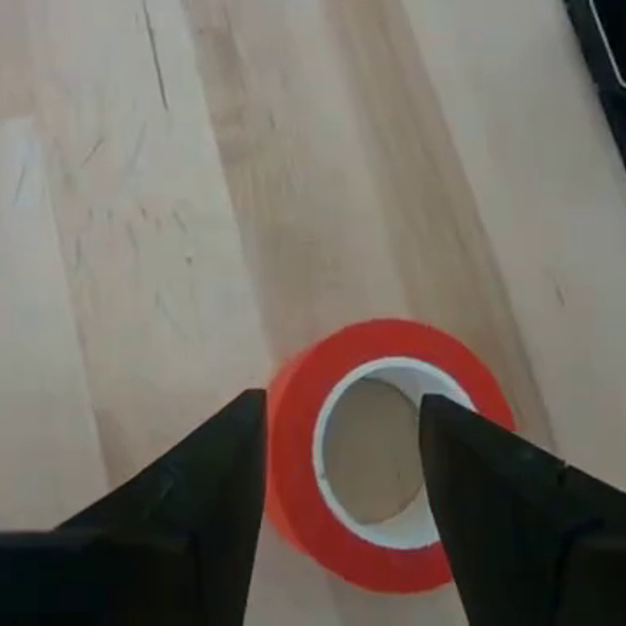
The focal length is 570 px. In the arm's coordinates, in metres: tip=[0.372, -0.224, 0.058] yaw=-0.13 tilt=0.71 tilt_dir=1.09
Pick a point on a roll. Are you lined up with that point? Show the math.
Roll: at (385, 454)
Spot straight below the gripper: (318, 427)
Error right in the image ≈ 0.027 m
Error up in the image ≈ -0.004 m
Image right, in the arm's axes = (cos(yaw), sin(yaw)) = (cos(-0.13), sin(-0.13)) = (0.992, -0.130)
Image up, in the arm's axes = (-sin(yaw), cos(yaw)) = (0.130, 0.992)
Move = error right · image right + error up · image up = 0.027 · (0.992, -0.130) + (-0.004) · (0.130, 0.992) = (0.026, -0.007) m
New position = tip + move = (0.372, -0.224) + (0.026, -0.007) = (0.398, -0.231) m
Distance to move = √(0.026² + (-0.007)²) = 0.027 m
Lined up (within 0.02 m)? 0.027 ≥ 0.02, so no
